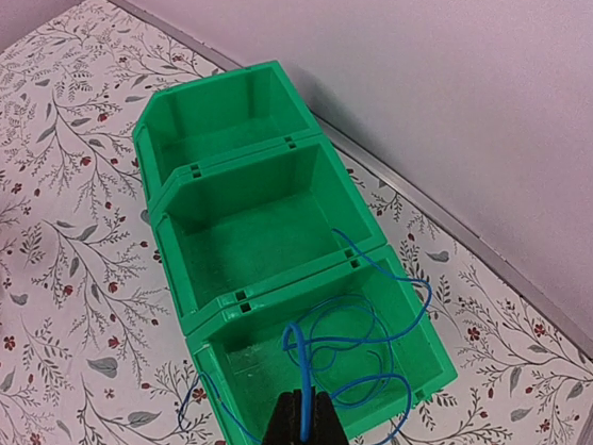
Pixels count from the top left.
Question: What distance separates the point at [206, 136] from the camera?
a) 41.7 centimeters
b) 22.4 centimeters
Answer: a) 41.7 centimeters

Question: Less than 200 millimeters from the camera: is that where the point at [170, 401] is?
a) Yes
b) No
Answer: b) No

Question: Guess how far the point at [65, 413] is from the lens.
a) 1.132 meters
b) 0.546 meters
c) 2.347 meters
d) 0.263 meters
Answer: d) 0.263 meters

